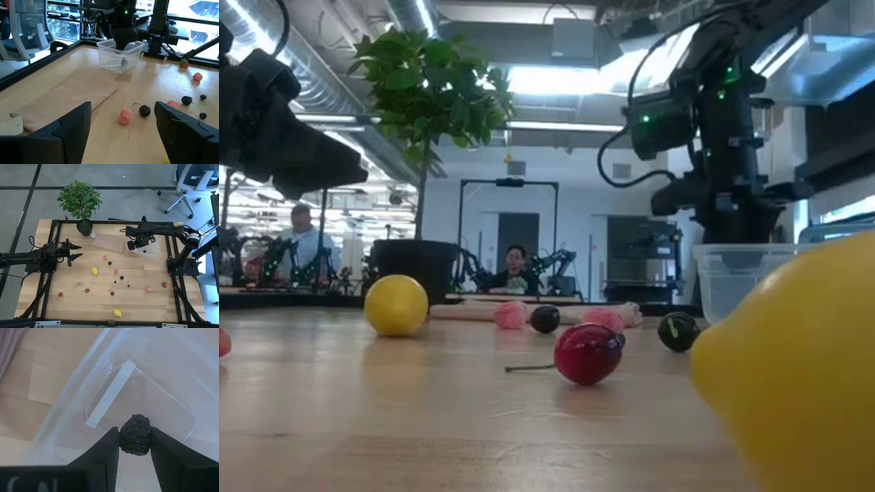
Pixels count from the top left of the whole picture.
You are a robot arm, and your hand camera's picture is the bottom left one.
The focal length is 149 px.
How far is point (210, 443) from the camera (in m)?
0.198
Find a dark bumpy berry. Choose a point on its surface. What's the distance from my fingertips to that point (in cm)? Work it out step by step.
Where the fingertips would meet: pixel (138, 435), depth ≈ 10.9 cm
Dark bumpy berry: pixel (135, 436), depth ≈ 9.3 cm
Forward = object depth − fingertip depth = 9.3 − 10.9 = -1.6 cm
Right of the fingertips ≈ -0.3 cm
Down from the fingertips ≈ -0.2 cm
Distance = √(forward² + right² + down²) = √((-1.6)² + (-0.3)² + (-0.2)²) = 1.6 cm
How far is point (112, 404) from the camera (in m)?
0.162
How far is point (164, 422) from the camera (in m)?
0.178
